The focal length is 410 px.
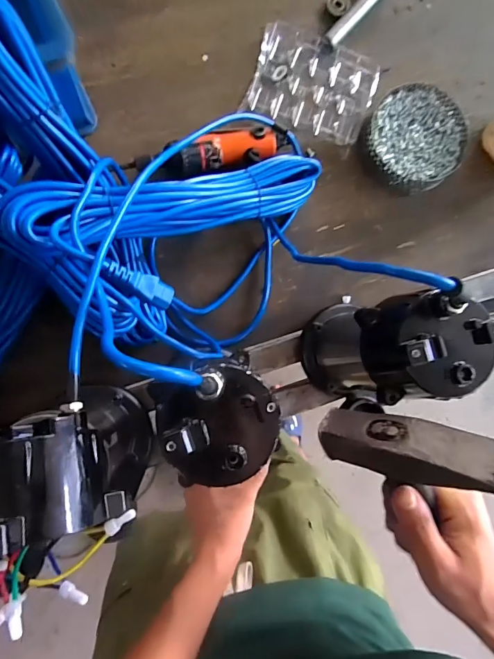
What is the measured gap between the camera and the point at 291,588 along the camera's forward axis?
1.445ft

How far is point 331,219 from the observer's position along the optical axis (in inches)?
22.04

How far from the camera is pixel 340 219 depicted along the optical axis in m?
0.562

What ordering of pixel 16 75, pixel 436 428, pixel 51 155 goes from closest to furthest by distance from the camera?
pixel 436 428, pixel 16 75, pixel 51 155

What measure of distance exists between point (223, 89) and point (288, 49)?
10.5cm

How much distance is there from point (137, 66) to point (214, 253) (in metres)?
0.273

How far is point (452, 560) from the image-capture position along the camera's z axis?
286mm

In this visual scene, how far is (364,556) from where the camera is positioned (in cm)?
50.5

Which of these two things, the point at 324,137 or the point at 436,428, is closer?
the point at 436,428

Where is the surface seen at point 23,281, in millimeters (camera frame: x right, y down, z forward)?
(-252, -55, 462)

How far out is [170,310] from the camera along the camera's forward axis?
0.511 m

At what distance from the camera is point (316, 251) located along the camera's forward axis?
55.8cm

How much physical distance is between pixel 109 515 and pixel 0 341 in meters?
0.295

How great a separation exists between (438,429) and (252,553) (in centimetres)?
30.9

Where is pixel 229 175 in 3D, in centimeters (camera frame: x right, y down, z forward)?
(-2.0, -17.6, 46.9)

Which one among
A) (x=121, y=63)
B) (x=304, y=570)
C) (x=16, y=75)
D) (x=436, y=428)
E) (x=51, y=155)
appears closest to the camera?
(x=436, y=428)

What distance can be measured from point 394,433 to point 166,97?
52.1 centimetres

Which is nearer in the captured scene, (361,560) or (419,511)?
(419,511)

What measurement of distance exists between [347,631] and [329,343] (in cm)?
30.1

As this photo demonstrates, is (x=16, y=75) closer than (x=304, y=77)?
Yes

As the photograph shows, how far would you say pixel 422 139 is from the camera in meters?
0.567

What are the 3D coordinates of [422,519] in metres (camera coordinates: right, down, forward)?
(0.123, 0.134, 0.287)

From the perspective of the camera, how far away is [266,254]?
1.761ft
